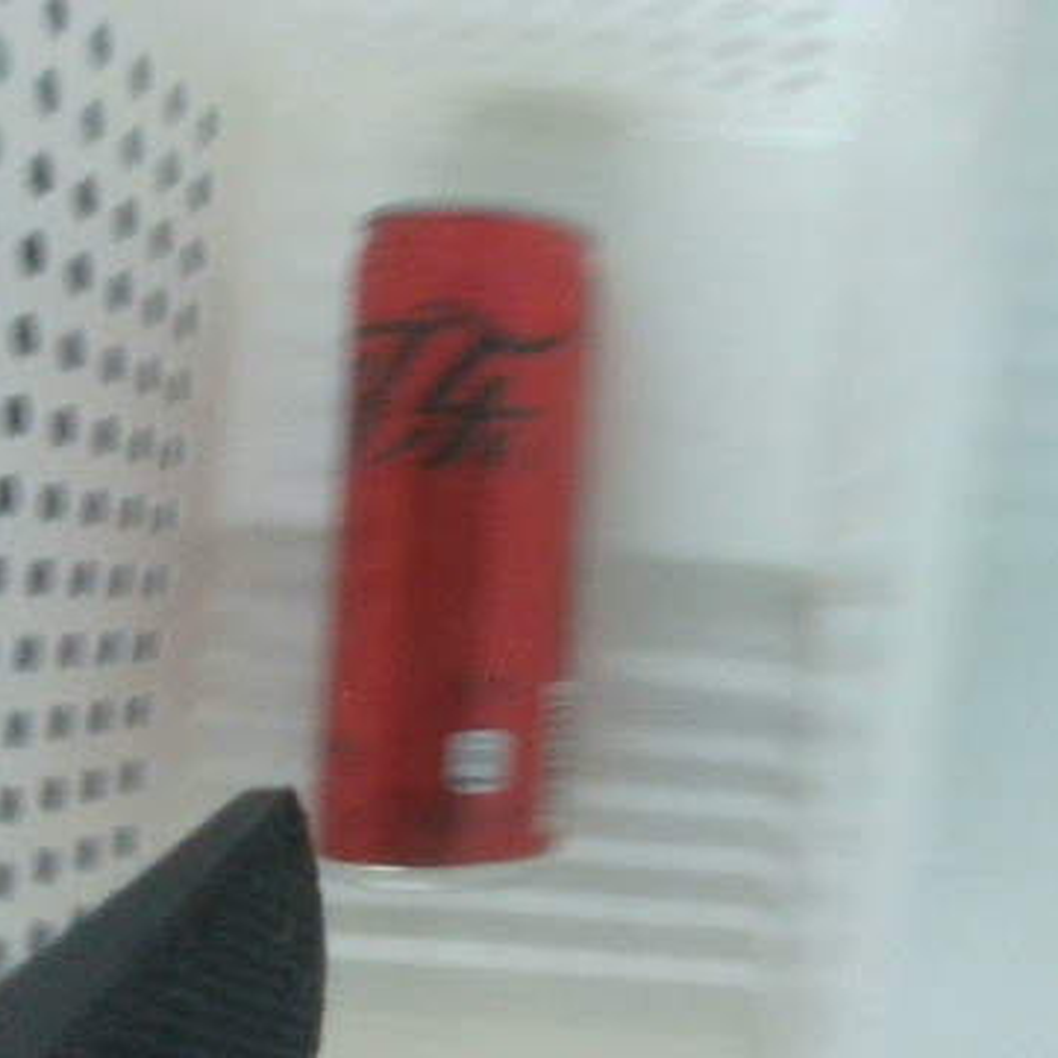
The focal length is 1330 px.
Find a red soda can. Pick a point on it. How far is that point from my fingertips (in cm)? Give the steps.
Where the fingertips would meet: at (742, 874), depth ≈ 11.9 cm
Red soda can: at (471, 339), depth ≈ 26.2 cm
Forward = object depth - fingertip depth = 26.2 - 11.9 = 14.3 cm
Right of the fingertips ≈ -4.8 cm
Down from the fingertips ≈ -6.8 cm
Total distance = sqrt(forward^2 + right^2 + down^2) = sqrt(14.3^2 + (-4.8)^2 + (-6.8)^2) = 16.5 cm
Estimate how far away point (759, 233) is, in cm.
32.5
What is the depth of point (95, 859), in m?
0.287
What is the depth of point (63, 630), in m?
0.270
